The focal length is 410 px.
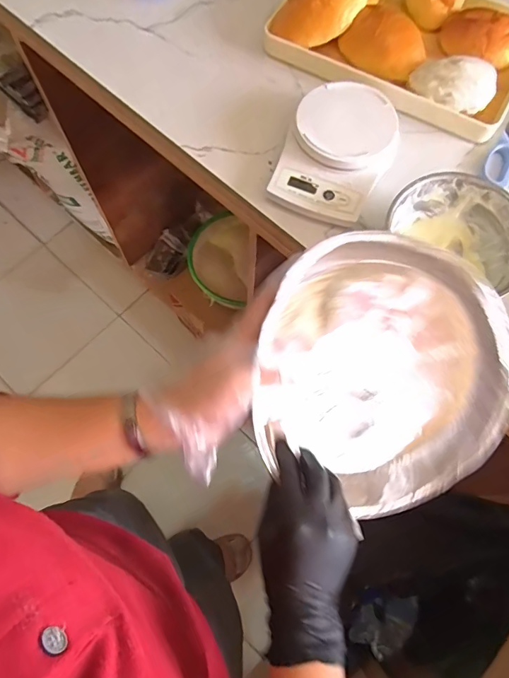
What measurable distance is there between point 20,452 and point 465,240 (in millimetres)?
527

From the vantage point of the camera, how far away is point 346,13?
0.594 metres

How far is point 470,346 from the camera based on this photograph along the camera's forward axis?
348 mm

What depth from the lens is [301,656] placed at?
0.882 feet

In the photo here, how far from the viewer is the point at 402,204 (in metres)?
0.505

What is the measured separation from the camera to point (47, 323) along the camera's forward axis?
1.383 m

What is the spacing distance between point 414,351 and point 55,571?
311 millimetres

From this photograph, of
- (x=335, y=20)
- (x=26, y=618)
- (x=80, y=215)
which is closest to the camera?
(x=26, y=618)

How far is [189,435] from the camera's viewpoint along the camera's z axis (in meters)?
0.280

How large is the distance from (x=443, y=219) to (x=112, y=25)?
1.878 ft

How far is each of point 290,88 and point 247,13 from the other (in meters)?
0.164

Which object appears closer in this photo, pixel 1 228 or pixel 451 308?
pixel 451 308

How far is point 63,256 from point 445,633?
1464mm

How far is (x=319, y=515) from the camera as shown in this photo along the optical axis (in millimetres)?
293

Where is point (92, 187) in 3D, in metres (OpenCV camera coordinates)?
(-0.398, -0.364, 1.059)

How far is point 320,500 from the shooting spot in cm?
30.3

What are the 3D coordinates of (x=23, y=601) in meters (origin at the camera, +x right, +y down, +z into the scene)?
(-0.111, 0.126, 0.185)

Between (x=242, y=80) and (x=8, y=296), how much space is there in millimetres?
1134

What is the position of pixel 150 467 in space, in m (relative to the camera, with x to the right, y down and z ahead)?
(-0.305, 0.382, 1.175)

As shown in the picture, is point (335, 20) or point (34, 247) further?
point (34, 247)

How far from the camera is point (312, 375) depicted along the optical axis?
37.7cm

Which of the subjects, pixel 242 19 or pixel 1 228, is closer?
pixel 242 19

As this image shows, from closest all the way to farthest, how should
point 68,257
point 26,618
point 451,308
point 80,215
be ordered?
point 26,618, point 451,308, point 80,215, point 68,257
